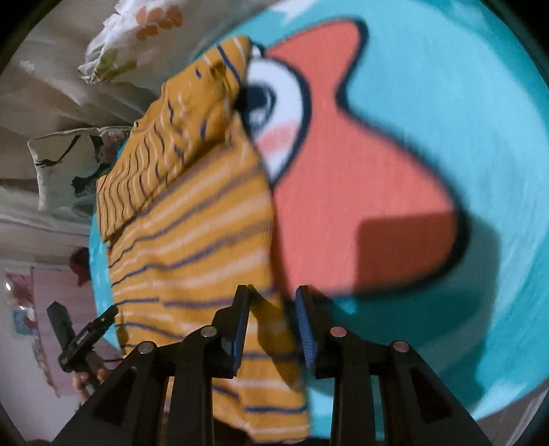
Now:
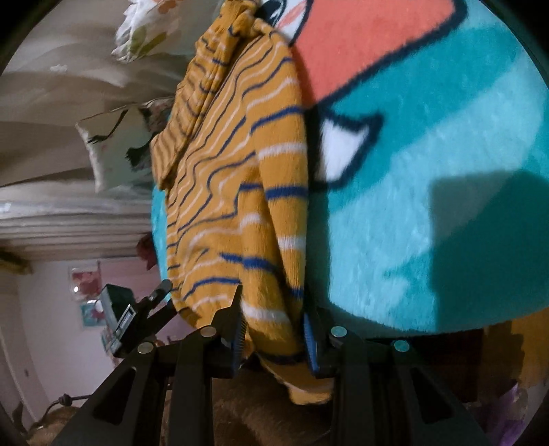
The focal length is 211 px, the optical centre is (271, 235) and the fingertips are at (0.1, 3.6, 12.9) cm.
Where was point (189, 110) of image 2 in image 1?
[140, 186]
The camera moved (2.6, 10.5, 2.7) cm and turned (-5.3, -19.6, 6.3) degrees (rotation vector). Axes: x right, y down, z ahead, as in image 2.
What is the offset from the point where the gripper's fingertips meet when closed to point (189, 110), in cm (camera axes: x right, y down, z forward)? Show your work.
Match in image 1: (140, 186)
Lens distortion: too large to triangulate
Depth ≈ 24.3 cm
Right of the camera ≈ -11.5 cm
Down from the camera ≈ -17.6 cm
Offset = (right, down, depth) − fingertips = (-11.5, -17.6, 24.3) − (0.1, 3.6, 12.9) = (-11.6, -21.2, 11.4) cm
Between the fingers? no
